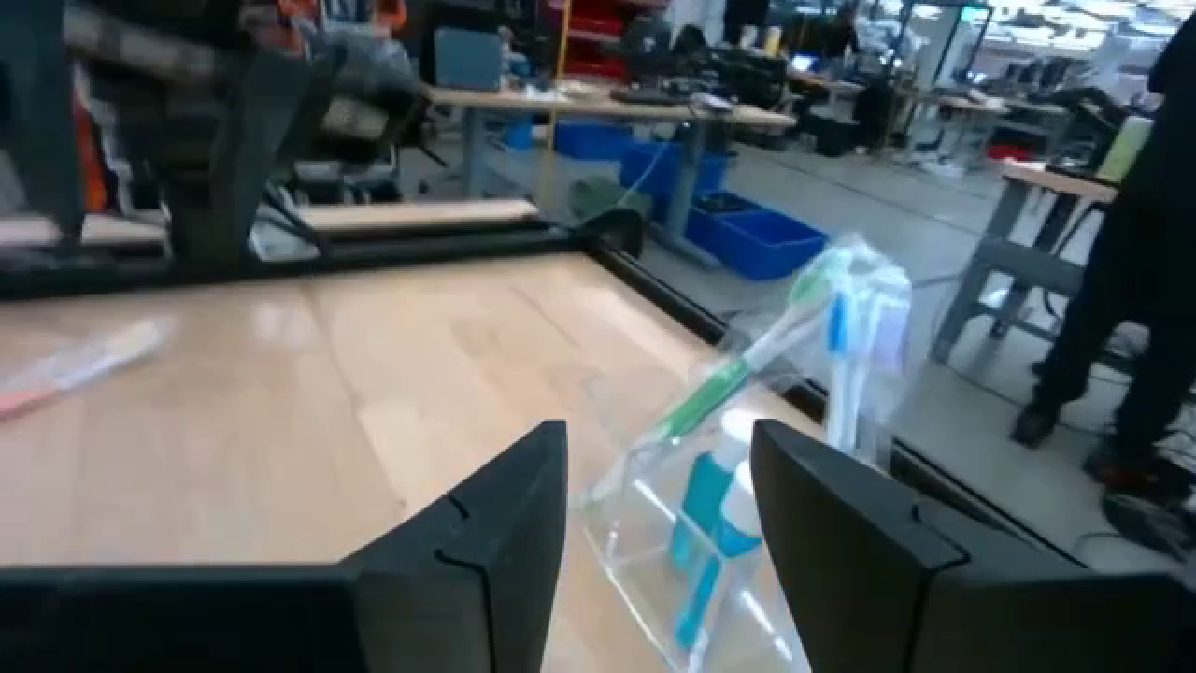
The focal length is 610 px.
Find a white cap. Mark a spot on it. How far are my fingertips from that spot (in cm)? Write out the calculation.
Where the fingertips would meet: at (660, 442), depth: about 10.9 cm
White cap: at (737, 421), depth: about 27.1 cm
Forward = object depth - fingertip depth = 27.1 - 10.9 = 16.2 cm
Right of the fingertips: about 5.0 cm
Down from the fingertips: about 1.8 cm
Total distance = sqrt(forward^2 + right^2 + down^2) = sqrt(16.2^2 + 5.0^2 + 1.8^2) = 17.0 cm
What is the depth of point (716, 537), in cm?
24.8
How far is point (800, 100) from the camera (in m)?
5.55
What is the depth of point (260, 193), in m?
0.20
